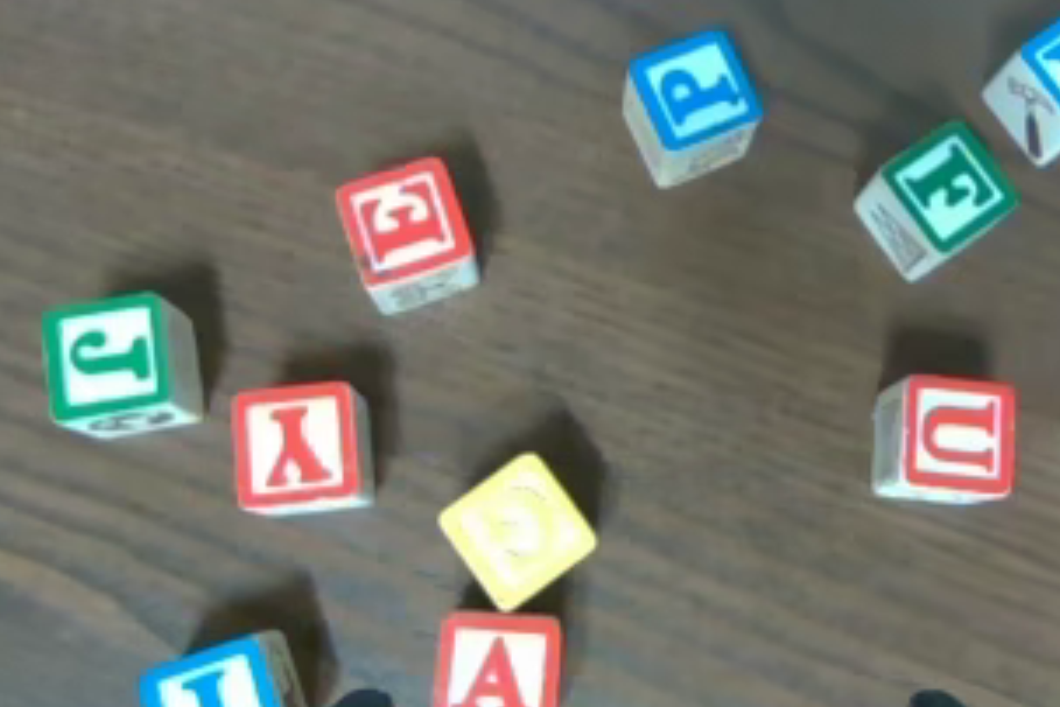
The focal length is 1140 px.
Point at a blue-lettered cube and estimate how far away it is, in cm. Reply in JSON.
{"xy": [687, 92], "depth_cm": 31.4}
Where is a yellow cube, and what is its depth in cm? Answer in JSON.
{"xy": [516, 526], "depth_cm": 28.8}
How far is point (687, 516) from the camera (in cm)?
32.2
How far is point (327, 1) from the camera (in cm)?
34.4
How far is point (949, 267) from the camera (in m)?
0.342
